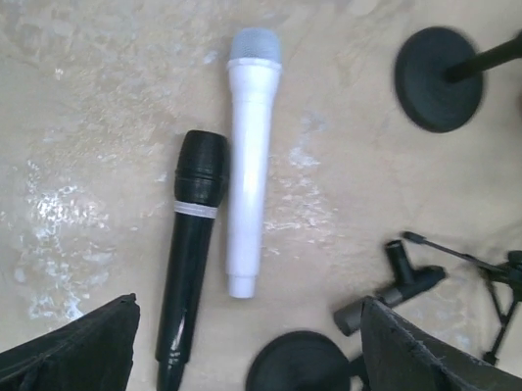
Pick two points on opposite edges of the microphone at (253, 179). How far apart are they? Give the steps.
Actual size ~ 23.0 cm
Edges: (253, 295), (254, 28)
Size in the image = sqrt((254 - 253)**2 + (295 - 28)**2) = 267 px
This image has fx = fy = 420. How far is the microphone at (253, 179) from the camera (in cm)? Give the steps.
Distance from the camera = focal length * actual size / size in the image = 420 * 23.0 / 267 = 36.2 cm
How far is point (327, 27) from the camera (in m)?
0.413
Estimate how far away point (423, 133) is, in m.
0.451
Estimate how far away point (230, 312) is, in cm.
40.3
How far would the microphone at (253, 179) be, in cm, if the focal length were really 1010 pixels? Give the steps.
Distance from the camera = focal length * actual size / size in the image = 1010 * 23.0 / 267 = 87.0 cm
